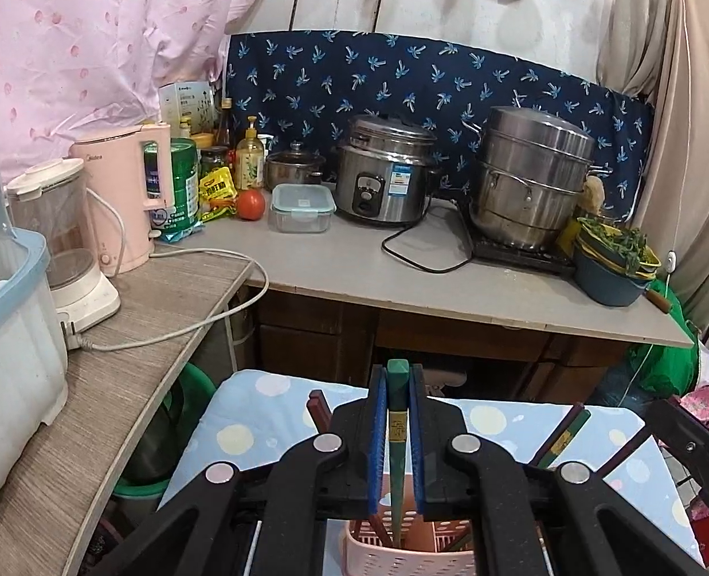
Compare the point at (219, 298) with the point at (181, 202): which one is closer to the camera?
The point at (219, 298) is nearer the lens.
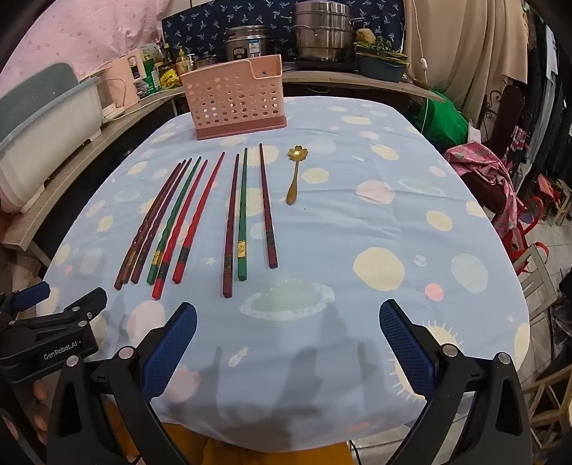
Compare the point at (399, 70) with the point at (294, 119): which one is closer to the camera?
The point at (294, 119) is nearer the lens.
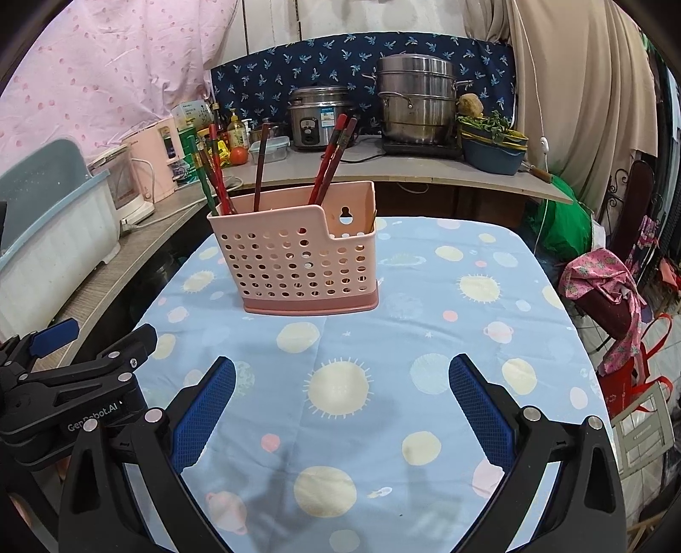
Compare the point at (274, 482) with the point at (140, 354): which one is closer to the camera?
The point at (140, 354) is nearer the lens.
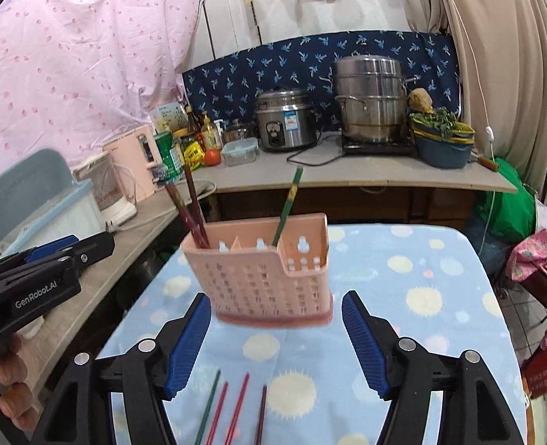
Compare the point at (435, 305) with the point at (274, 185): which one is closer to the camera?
The point at (435, 305) is nearer the lens.
